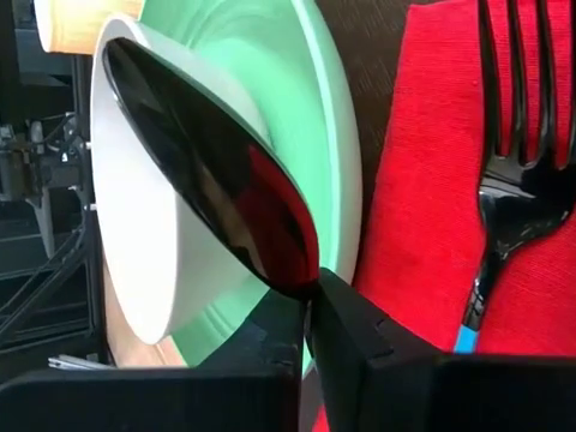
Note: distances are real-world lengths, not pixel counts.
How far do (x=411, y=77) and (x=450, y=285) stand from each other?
7.3 centimetres

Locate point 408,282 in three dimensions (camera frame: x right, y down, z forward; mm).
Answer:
(45, 25, 147)

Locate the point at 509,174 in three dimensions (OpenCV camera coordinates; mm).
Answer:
(64, -12, 116)

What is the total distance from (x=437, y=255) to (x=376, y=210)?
0.096ft

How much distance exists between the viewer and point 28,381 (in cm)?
3.3

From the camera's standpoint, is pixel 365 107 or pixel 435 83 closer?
pixel 435 83

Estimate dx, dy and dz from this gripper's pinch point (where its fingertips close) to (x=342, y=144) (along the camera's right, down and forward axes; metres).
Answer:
(0.013, -0.041, 0.012)

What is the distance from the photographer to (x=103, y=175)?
266 mm

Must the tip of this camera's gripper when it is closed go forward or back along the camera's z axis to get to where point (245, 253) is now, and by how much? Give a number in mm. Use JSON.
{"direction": "back", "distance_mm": 26}

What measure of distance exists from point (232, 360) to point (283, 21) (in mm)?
170

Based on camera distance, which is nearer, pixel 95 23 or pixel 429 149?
pixel 429 149

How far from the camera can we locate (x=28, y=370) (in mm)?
694

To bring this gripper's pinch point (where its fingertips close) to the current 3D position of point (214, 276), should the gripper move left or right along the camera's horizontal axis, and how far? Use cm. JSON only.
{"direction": "left", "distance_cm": 3.7}

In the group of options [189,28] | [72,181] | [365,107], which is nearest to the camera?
[365,107]

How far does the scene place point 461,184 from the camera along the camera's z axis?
0.128 meters

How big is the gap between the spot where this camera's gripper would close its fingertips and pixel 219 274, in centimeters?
7.6

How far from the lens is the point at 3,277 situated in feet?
7.799

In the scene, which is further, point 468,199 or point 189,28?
point 189,28

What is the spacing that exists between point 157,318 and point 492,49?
0.197 metres

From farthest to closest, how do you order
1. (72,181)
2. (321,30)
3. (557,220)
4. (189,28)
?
(72,181), (189,28), (321,30), (557,220)

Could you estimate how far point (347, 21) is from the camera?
0.556 ft

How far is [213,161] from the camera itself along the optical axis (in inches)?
3.06

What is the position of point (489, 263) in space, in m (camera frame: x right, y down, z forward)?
(0.062, 0.015, 0.123)

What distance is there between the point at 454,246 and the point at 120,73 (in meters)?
0.112

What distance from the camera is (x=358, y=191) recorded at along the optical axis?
5.02 inches

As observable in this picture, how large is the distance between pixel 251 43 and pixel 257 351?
18.9cm

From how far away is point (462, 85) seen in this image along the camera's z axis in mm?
125
